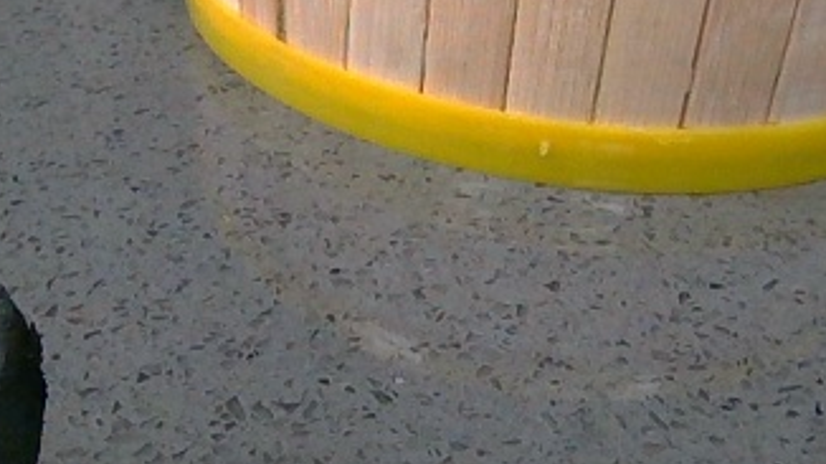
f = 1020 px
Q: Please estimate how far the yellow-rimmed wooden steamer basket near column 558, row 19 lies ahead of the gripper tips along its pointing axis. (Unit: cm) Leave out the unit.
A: 10.6
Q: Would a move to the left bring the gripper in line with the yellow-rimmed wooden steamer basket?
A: No
